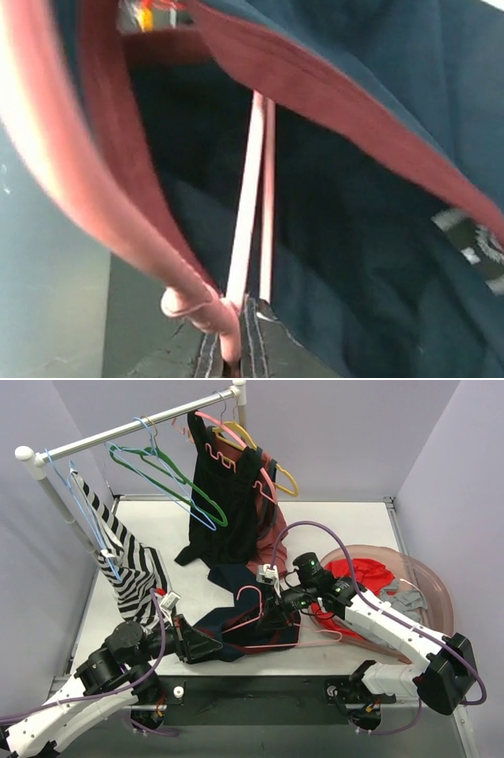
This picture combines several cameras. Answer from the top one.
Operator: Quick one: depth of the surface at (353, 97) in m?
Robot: 0.157 metres.
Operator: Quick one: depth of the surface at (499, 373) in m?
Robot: 0.206 metres.
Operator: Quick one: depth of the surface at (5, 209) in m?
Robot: 0.490 metres.
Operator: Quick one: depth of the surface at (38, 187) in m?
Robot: 0.479 metres.
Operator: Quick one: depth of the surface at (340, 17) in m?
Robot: 0.227 metres.
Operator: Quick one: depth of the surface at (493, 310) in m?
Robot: 0.211 metres.
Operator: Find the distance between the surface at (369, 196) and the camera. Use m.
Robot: 0.241 metres.
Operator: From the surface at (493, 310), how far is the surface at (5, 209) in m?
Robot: 0.434 metres.
